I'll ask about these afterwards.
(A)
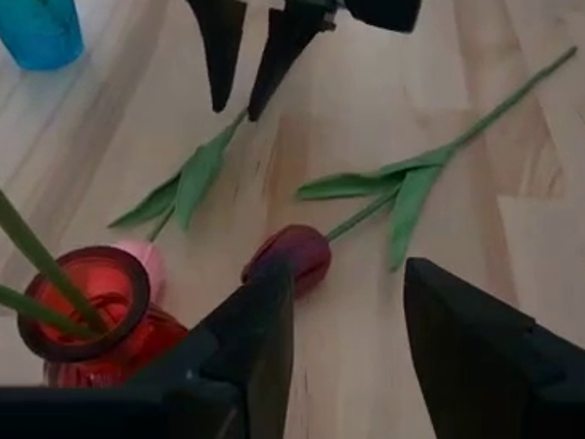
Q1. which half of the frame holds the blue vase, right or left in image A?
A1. Left.

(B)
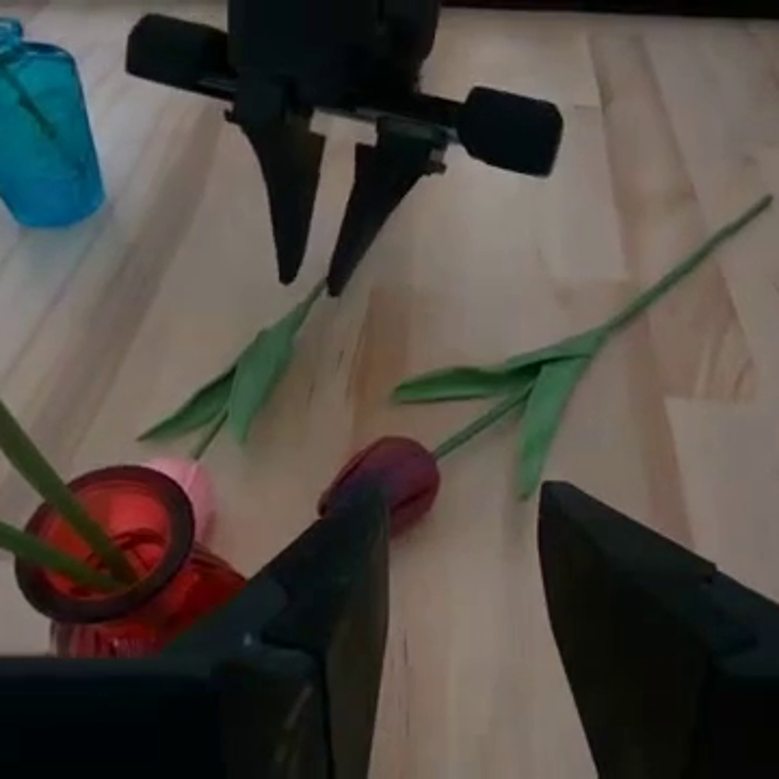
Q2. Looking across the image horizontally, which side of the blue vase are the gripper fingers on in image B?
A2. Right.

